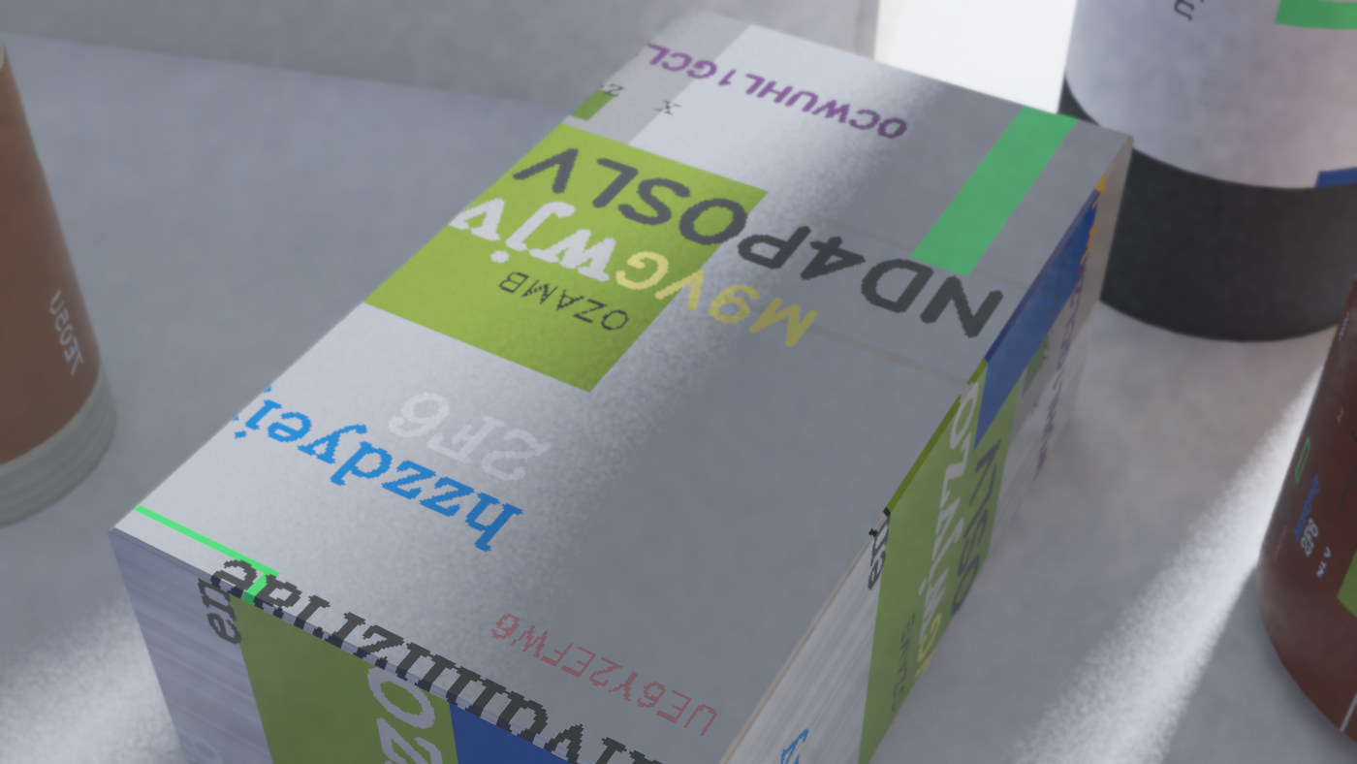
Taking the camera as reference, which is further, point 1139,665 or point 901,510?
point 1139,665

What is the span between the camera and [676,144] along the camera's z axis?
0.939 feet

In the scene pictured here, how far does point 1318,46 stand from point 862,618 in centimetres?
14.8

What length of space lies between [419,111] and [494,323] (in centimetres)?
17.6

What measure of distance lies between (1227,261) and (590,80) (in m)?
0.16

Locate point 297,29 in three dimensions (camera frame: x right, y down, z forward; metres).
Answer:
(-0.096, -0.088, 0.419)

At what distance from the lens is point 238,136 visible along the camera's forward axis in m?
0.41

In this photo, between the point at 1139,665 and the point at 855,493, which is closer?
the point at 855,493

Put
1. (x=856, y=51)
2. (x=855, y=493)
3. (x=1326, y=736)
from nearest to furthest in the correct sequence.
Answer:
(x=855, y=493)
(x=1326, y=736)
(x=856, y=51)

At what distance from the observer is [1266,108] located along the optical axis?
0.31 m

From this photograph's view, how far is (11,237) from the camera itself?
283mm

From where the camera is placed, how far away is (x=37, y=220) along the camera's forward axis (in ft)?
0.95

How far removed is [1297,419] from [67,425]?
238 millimetres

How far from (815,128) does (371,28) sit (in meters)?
0.17

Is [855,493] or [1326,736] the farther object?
[1326,736]

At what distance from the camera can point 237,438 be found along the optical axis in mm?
234

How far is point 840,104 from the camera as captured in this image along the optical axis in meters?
0.29

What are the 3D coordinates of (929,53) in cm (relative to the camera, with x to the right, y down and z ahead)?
(6.5, -8.5, 43.4)

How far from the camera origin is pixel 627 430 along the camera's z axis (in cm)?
23.5

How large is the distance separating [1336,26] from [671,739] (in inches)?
7.43

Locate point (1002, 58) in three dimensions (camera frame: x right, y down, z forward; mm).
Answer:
(84, -84, 432)

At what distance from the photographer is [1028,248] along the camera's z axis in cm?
26.5

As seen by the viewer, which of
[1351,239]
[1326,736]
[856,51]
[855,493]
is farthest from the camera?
[856,51]
